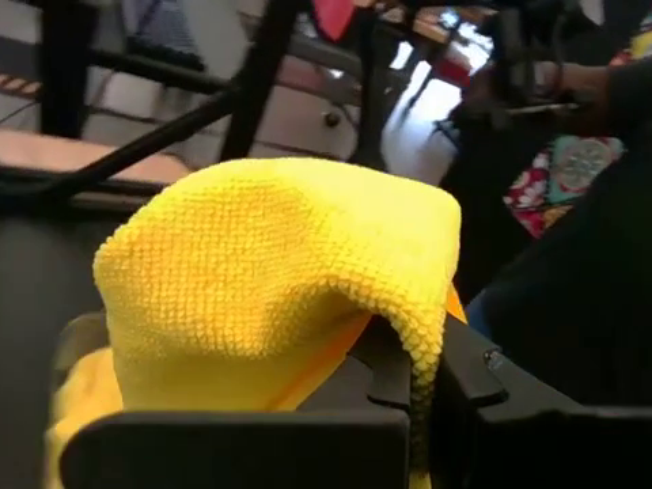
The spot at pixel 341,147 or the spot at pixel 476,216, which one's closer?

the spot at pixel 476,216

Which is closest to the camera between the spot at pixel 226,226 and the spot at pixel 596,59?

the spot at pixel 226,226

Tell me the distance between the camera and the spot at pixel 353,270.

0.3 ft

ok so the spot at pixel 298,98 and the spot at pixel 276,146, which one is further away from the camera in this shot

the spot at pixel 298,98

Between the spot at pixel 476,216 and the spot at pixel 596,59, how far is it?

2.9 ft

